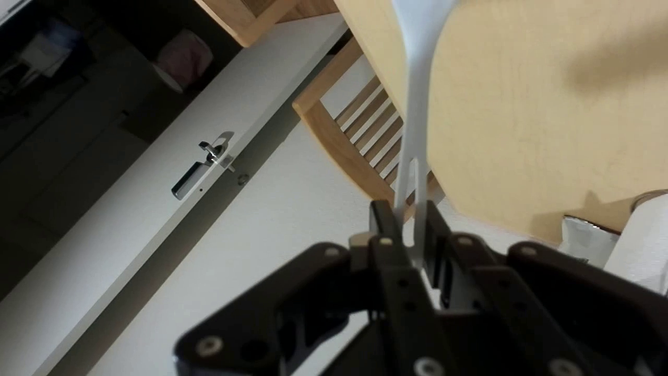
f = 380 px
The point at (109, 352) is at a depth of 141 cm.
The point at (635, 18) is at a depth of 38 cm.
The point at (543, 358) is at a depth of 7 cm.
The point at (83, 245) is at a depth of 184 cm.
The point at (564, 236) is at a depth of 75 cm.
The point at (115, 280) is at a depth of 143 cm.
